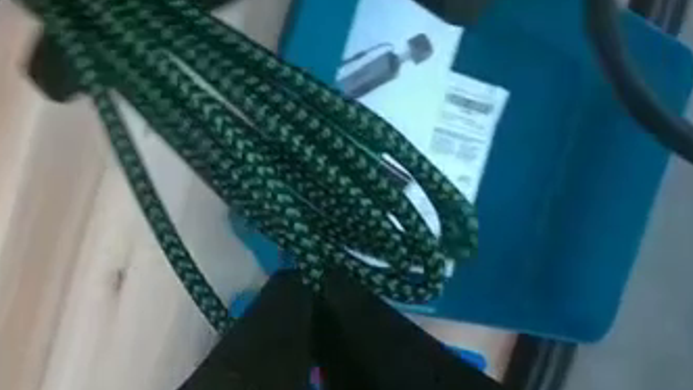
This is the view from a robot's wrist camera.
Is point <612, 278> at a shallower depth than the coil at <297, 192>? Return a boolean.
False
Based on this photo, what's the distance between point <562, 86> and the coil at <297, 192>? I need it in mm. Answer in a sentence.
The vector from point <562, 86> to the coil at <297, 192> has a length of 397 mm.
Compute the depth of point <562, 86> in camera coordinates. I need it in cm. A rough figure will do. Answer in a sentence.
The depth of point <562, 86> is 47 cm.
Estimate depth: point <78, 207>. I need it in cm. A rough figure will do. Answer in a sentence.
Seen from the camera, point <78, 207> lies at a depth of 30 cm.
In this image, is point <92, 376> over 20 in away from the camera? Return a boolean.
False
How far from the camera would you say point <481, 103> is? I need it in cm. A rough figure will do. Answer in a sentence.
The depth of point <481, 103> is 40 cm.
